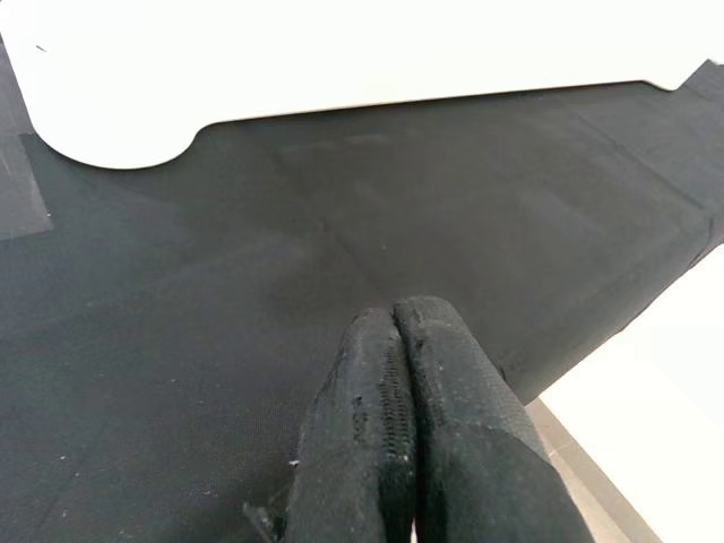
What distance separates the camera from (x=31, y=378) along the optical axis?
4.95 inches

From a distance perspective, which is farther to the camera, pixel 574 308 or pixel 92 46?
pixel 574 308

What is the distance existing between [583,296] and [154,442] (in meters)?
0.184

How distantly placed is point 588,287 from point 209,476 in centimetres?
18.2

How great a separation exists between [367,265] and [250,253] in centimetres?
4.6

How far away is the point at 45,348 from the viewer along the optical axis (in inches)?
5.18

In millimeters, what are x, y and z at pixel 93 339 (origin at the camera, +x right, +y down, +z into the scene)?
(-80, 18, 137)

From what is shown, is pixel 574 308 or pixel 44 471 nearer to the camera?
pixel 44 471

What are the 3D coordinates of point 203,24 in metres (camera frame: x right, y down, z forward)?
(-0.054, -0.087, 0.157)

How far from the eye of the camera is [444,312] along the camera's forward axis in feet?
0.264

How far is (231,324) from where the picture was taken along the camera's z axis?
15.3cm

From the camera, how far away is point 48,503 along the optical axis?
0.357 feet

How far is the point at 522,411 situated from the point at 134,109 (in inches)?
6.90

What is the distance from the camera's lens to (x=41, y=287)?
0.142 meters

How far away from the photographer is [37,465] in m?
0.114

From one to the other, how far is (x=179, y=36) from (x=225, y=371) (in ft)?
0.380

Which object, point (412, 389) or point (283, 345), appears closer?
point (412, 389)

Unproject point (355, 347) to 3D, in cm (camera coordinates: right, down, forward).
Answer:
(-0.1, 1.1, 7.0)

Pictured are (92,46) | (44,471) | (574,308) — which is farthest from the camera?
(574,308)

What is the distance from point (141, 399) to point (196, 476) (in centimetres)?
2.8

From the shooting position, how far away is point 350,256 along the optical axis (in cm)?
18.5

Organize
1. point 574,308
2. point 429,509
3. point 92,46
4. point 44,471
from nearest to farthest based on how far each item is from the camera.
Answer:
point 429,509, point 44,471, point 92,46, point 574,308

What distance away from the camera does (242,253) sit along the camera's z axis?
17.0 cm
